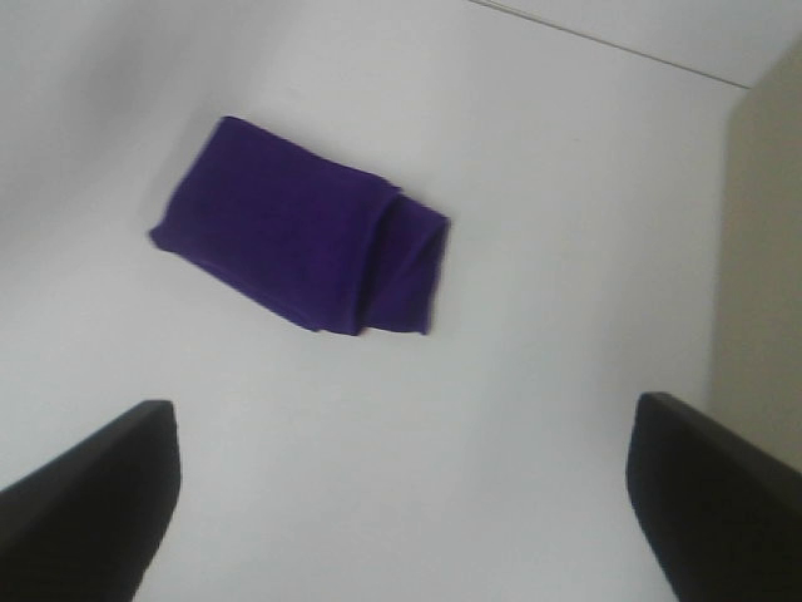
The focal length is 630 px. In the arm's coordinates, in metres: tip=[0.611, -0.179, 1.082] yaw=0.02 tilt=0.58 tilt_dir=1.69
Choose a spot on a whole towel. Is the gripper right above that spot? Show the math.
Whole towel: at (301, 228)
Where the gripper would land: (419, 419)
Offset right in the image ≈ -0.084 m
Offset up in the image ≈ 0.135 m
Image right, in the arm's axes = (cos(yaw), sin(yaw)) = (cos(0.02), sin(0.02)) = (1.000, 0.020)
Image up, in the arm's axes = (-sin(yaw), cos(yaw)) = (-0.020, 1.000)
Move = offset right × image right + offset up × image up = -0.084 × (1.000, 0.020) + 0.135 × (-0.020, 1.000) = (-0.087, 0.133) m
New position = tip + move = (0.611, -0.179) + (-0.087, 0.133) = (0.524, -0.046) m
Length of the move = √((-0.087)² + 0.133²) = 0.159 m
Lined up (within 0.02 m)? 0.159 ≥ 0.02, so no
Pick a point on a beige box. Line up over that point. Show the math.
Beige box: at (760, 226)
Where the gripper would land: (419, 419)
Offset right in the image ≈ 0.221 m
Offset up in the image ≈ 0.124 m
Image right, in the arm's axes = (cos(yaw), sin(yaw)) = (cos(0.02), sin(0.02)) = (1.000, 0.020)
Image up, in the arm's axes = (-sin(yaw), cos(yaw)) = (-0.020, 1.000)
Move = offset right × image right + offset up × image up = 0.221 × (1.000, 0.020) + 0.124 × (-0.020, 1.000) = (0.219, 0.128) m
New position = tip + move = (0.611, -0.179) + (0.219, 0.128) = (0.830, -0.051) m
Length of the move = √(0.219² + 0.128²) = 0.254 m
Lined up before the move (within 0.02 m)? 0.254 ≥ 0.02, so no
